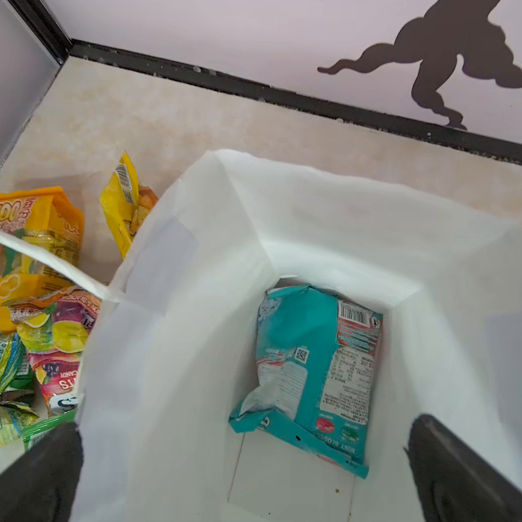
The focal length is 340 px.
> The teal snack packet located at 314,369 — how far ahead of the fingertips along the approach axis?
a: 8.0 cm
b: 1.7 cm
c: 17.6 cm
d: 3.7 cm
c
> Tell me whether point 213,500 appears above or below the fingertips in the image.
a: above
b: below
b
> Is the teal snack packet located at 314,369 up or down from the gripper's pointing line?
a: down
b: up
a
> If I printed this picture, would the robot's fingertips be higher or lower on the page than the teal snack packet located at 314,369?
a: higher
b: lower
b
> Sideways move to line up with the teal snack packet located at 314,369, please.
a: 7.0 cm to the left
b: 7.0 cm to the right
b
